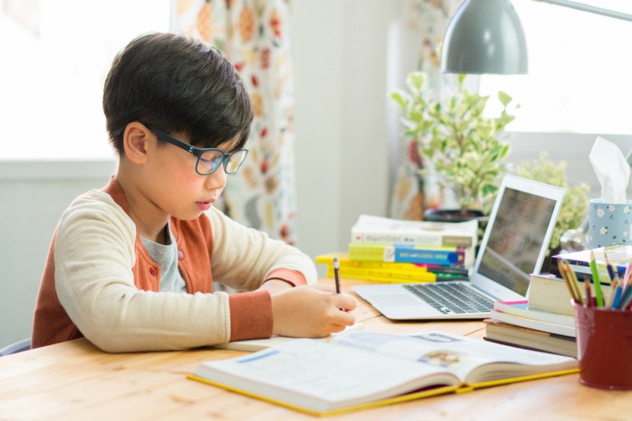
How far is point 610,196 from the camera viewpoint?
4.88ft

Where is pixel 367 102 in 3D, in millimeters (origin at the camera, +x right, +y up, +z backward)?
(192, 401, -2867)

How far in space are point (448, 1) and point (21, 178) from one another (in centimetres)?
148

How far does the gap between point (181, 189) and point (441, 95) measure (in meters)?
1.39

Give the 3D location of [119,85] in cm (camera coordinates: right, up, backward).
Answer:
(-35, 22, -139)

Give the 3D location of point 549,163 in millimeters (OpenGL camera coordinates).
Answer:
(585, 117, -1941)

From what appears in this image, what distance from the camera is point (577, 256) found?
1.20 meters

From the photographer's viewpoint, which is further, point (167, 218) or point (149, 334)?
point (167, 218)

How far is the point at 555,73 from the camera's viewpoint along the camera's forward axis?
2.49 m

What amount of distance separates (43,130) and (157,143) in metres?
1.34

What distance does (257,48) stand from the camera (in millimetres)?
2564

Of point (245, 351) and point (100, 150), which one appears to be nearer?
point (245, 351)

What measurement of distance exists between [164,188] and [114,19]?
1425 millimetres

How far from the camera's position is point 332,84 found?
9.44ft

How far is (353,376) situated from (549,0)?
933 mm

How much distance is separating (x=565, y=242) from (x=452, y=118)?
0.49 metres

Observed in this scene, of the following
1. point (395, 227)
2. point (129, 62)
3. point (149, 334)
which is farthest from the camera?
point (395, 227)

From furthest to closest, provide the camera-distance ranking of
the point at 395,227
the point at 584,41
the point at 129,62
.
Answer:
the point at 584,41 > the point at 395,227 > the point at 129,62

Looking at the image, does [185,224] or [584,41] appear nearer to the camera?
[185,224]

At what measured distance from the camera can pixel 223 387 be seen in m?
1.00

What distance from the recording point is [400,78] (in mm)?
2795

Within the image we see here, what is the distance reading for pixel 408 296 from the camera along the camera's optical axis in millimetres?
1559

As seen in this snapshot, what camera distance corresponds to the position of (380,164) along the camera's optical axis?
283cm
